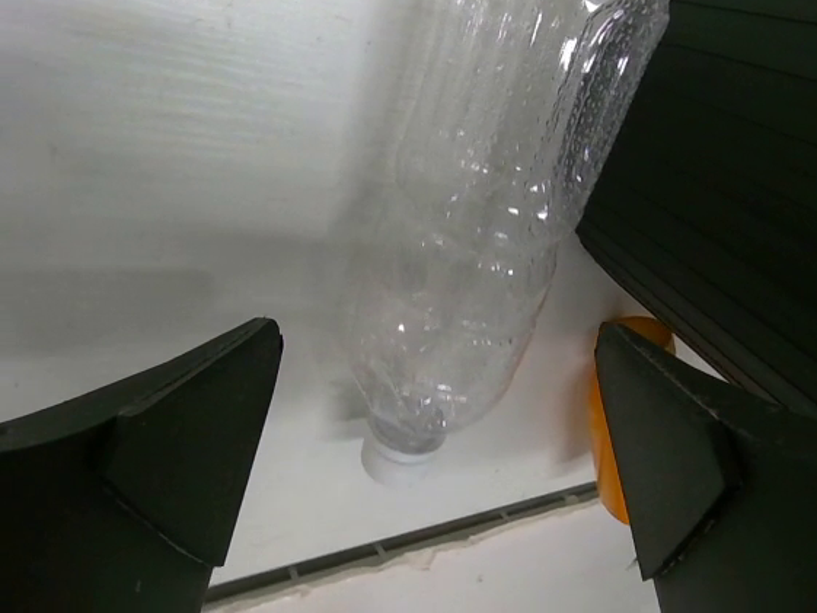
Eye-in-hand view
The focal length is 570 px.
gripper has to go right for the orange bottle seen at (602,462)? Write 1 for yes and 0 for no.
1
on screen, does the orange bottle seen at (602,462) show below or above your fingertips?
below
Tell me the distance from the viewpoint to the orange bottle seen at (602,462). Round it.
about 13 inches
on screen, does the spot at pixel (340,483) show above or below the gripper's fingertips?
below
